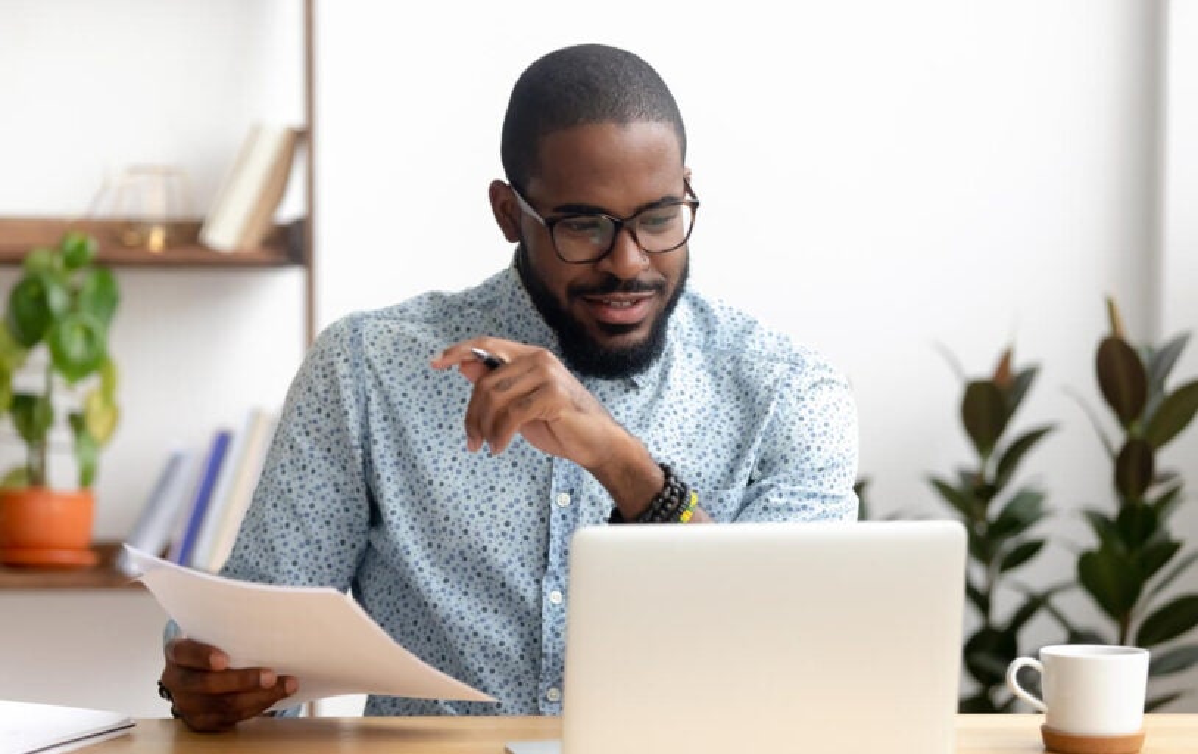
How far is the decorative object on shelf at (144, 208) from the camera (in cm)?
295.9
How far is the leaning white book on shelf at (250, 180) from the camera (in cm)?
286.9
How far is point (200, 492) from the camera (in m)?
2.852
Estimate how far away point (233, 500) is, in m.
2.836
